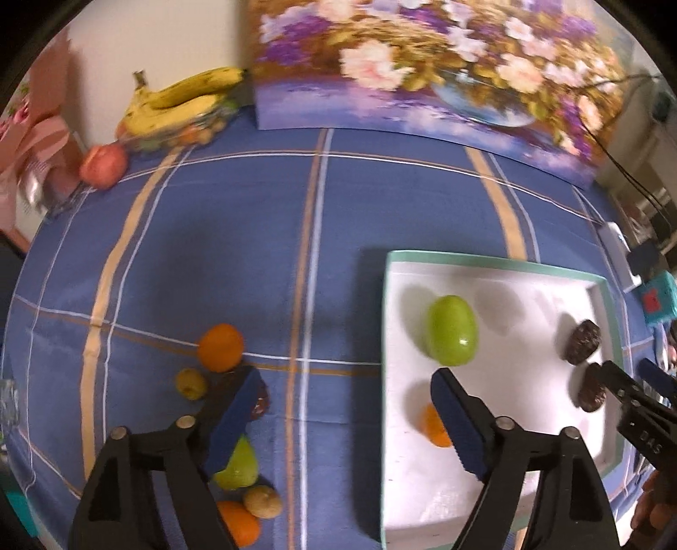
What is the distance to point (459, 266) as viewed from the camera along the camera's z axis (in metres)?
0.20

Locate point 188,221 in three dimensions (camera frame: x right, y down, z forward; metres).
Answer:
(-0.161, -0.079, 0.228)

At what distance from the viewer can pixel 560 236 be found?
0.24 meters

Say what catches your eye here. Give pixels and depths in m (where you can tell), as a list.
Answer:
- small yellow fruit (191, 383): 0.158 m
- brownish fruit (262, 501): 0.127 m
- green pear (238, 465): 0.128 m
- red apple (103, 165)
- dark date (258, 403)
- green fruit (452, 330): 0.159 m

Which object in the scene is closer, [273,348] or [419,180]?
[273,348]

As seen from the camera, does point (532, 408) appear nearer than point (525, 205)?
Yes

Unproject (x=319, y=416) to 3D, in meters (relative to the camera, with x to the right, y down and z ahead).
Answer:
(-0.016, 0.084, 0.170)

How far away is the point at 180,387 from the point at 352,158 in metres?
0.28

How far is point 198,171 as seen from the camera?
25.8 centimetres

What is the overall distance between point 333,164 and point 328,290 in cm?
15.2

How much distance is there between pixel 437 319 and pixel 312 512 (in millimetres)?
167

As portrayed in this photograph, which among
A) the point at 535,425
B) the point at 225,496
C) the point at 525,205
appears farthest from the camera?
the point at 525,205

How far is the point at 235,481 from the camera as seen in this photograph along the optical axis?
12.3 centimetres

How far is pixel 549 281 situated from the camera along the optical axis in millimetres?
211

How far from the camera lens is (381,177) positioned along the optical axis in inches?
10.01

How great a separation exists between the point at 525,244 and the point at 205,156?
403 mm

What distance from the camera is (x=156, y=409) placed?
16.0cm

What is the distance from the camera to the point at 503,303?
0.20 m
